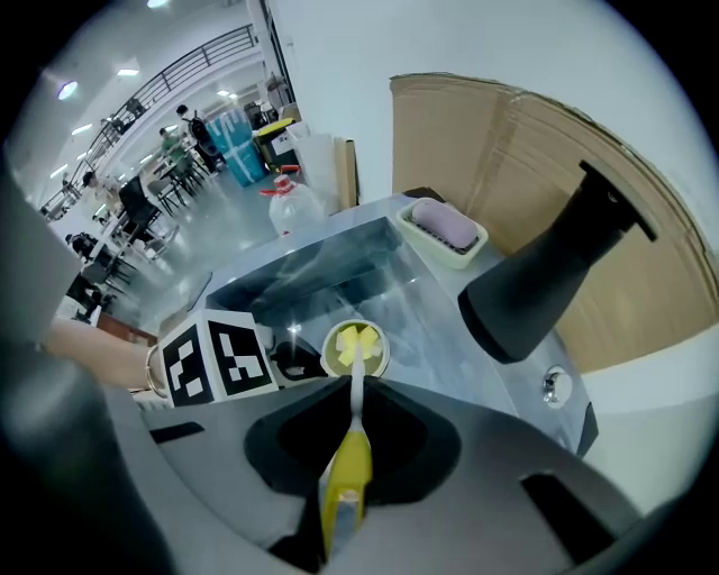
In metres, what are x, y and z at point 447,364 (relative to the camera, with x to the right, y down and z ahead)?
(0.146, 0.123, 0.253)

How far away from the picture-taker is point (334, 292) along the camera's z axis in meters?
0.354

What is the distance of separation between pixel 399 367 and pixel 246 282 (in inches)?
11.73

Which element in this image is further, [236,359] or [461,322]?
[461,322]

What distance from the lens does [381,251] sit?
1.090 ft

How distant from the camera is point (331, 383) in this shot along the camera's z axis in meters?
0.096

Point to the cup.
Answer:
(375, 364)

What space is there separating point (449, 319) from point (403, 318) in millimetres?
119

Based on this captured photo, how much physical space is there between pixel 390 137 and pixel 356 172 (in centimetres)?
38.6

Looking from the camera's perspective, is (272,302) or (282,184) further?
(282,184)

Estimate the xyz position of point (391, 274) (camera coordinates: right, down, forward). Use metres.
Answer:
(0.067, -0.036, 0.366)

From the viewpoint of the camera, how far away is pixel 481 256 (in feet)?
0.684

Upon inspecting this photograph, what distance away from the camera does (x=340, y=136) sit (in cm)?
65.2

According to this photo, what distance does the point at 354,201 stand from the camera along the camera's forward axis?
0.862 m

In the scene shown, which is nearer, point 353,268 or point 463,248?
point 463,248

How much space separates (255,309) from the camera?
31.6 cm

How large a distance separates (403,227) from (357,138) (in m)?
0.611

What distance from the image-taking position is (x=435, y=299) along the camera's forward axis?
8.78 inches
